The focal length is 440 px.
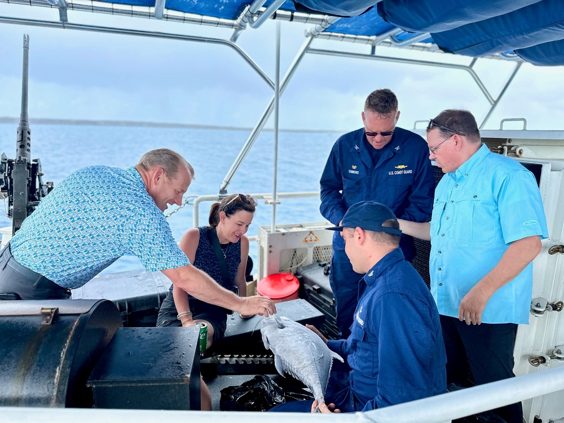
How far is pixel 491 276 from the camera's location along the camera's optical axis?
185 centimetres

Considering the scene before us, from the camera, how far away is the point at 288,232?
391 cm

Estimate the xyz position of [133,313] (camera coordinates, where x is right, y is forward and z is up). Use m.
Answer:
(-0.98, 2.90, -0.68)

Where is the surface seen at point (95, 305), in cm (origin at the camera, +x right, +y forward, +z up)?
(-57, 134, -29)

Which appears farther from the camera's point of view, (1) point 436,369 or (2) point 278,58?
(2) point 278,58

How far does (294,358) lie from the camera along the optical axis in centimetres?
181

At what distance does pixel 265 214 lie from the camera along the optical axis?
1523cm

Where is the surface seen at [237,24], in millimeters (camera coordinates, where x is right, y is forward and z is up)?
(-311, 3066, 1314)

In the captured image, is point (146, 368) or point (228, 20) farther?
point (228, 20)

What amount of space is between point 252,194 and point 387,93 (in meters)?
1.73

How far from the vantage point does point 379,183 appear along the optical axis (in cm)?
272

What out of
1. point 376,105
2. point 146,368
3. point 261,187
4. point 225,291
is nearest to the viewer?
point 146,368

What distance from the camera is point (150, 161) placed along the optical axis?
194 cm

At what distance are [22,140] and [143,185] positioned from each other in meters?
1.46

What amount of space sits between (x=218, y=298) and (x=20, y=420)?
113 cm

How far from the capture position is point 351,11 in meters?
2.23

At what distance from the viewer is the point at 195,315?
262cm

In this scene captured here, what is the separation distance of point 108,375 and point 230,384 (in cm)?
114

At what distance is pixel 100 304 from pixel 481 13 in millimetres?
2052

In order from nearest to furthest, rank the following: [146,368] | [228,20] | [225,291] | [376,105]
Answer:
[146,368] → [225,291] → [376,105] → [228,20]

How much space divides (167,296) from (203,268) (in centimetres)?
28

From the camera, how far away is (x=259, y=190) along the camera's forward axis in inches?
740
